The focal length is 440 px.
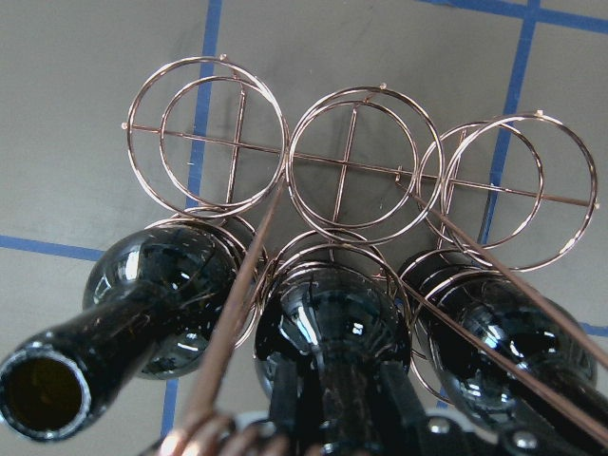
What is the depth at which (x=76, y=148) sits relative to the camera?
34.9 centimetres

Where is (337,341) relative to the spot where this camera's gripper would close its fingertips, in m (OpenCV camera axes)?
(-0.001, -0.017, 0.001)

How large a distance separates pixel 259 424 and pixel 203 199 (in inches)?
9.56

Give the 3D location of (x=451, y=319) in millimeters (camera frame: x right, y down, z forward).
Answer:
(73, 48, 225)

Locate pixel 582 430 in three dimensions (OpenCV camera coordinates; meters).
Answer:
(0.094, 0.071, 0.150)

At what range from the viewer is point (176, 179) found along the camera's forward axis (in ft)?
1.10

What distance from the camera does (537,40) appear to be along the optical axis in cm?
33.2

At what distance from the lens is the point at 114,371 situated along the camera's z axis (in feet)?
0.39

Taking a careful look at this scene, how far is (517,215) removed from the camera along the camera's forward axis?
0.35 m

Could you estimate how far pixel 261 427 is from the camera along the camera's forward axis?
0.11 metres

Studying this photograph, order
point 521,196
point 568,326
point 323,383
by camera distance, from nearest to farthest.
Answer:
point 323,383, point 568,326, point 521,196

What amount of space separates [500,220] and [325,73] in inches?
7.19

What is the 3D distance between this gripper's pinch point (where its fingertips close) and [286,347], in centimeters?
2.7

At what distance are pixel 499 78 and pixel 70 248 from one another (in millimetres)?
369

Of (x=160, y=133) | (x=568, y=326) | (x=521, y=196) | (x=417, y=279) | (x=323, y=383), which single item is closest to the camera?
(x=323, y=383)

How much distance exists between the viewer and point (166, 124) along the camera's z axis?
0.34 m

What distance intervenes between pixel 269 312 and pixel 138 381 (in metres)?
0.25

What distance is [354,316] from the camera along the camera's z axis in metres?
0.17

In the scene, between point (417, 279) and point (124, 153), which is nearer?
point (417, 279)

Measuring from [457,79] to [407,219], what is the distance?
0.377 feet

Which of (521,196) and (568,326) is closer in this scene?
(568,326)

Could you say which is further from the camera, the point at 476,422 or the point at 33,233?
the point at 33,233

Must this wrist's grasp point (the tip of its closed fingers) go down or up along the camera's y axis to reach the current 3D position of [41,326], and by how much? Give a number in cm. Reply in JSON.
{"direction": "down", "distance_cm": 2.7}

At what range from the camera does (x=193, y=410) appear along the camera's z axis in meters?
0.12

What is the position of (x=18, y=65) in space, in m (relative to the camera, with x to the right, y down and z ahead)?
(-0.225, -0.124, 0.337)

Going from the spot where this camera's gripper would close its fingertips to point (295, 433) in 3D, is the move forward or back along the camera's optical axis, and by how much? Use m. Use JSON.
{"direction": "back", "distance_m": 0.050}

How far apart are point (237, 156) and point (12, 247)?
0.20 m
